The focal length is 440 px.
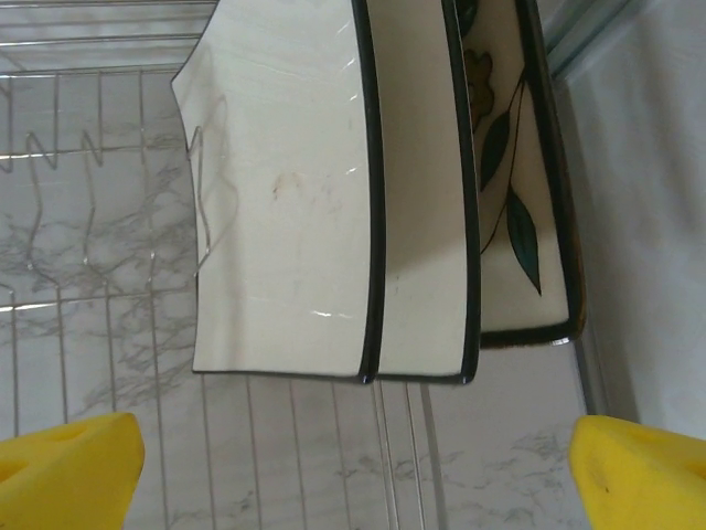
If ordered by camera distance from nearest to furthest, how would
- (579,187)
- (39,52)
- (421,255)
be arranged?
(421,255) < (39,52) < (579,187)

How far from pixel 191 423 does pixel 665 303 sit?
36.7 centimetres

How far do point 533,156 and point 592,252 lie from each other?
0.968 ft

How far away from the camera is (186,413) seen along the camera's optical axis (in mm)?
319

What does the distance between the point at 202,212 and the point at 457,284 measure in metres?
0.24

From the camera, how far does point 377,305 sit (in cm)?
12.1

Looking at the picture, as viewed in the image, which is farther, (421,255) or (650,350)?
(650,350)

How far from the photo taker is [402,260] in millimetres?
137

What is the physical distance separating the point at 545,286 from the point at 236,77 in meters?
0.20

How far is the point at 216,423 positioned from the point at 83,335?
0.12 meters

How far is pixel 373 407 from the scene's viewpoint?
33.4 cm

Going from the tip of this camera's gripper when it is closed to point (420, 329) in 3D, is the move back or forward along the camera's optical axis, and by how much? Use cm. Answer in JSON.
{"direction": "forward", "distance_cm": 4.5}

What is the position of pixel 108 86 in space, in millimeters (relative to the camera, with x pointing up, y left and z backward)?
(146, 196, -345)

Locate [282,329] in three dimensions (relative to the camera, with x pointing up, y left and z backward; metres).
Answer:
(-0.028, 0.032, -0.197)

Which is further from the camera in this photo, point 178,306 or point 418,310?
point 178,306

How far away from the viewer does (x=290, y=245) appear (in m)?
0.19

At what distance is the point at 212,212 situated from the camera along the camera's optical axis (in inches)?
11.55

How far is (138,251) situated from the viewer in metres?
0.33

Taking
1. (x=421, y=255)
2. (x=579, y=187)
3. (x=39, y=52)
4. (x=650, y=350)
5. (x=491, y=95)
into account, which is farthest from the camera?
(x=579, y=187)

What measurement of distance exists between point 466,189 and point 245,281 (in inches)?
5.88

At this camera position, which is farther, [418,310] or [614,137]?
[614,137]

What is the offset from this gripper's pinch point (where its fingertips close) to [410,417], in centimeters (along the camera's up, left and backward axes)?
(-8.0, -4.5, -24.3)

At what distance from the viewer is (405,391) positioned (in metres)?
0.34

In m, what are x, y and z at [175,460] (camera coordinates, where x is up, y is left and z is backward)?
(-0.140, 0.129, -0.313)

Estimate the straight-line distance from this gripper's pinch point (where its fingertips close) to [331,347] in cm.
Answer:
5.4

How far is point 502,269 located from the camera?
16.2cm

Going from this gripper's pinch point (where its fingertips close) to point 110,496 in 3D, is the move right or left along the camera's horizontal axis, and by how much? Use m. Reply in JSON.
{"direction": "left", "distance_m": 0.048}
